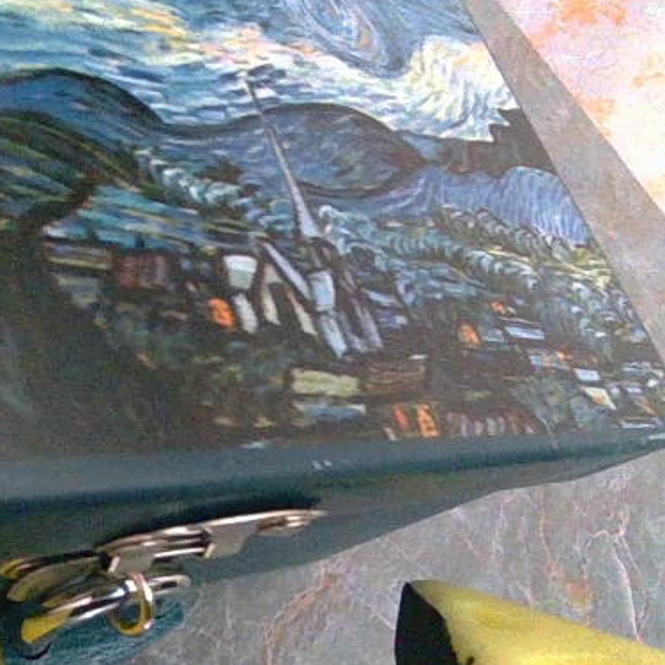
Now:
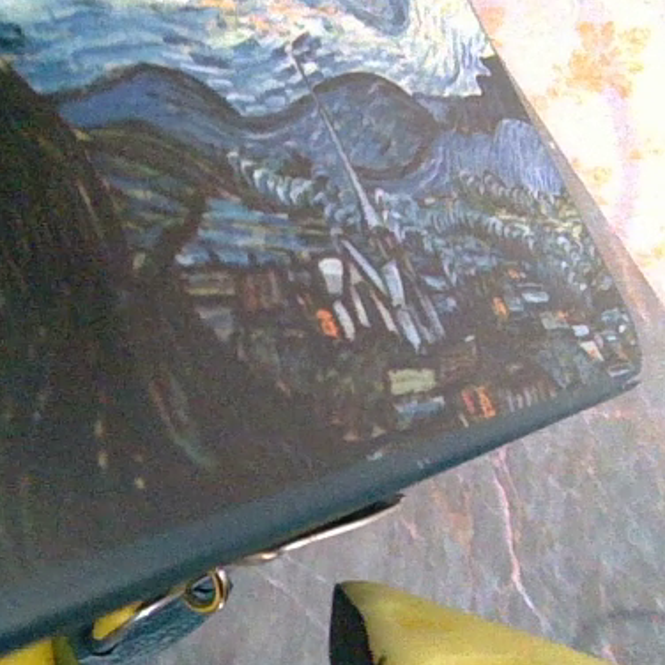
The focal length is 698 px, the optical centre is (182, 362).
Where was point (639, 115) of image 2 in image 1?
out of view
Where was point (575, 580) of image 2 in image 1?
out of view
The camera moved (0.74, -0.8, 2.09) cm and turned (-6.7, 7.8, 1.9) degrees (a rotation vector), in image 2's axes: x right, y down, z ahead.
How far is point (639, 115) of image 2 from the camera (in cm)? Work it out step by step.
Same point in image 1: out of view, so can't triangulate
Depth by eye ~ 48.6 cm
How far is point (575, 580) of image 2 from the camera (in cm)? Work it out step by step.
Same point in image 1: out of view, so can't triangulate
Depth by eye ~ 22.5 cm
